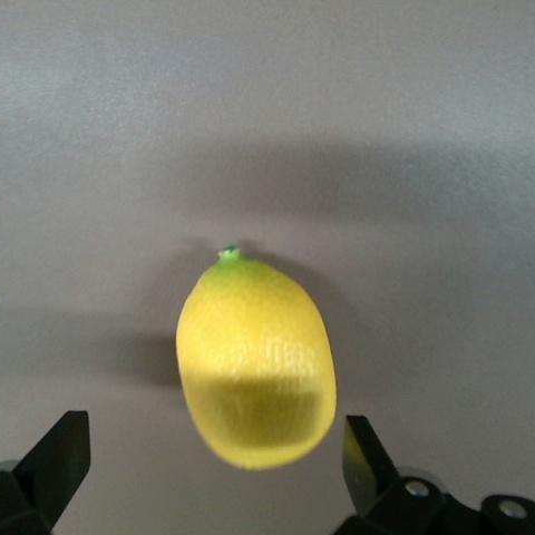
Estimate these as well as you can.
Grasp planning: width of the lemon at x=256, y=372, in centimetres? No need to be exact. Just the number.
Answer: 6
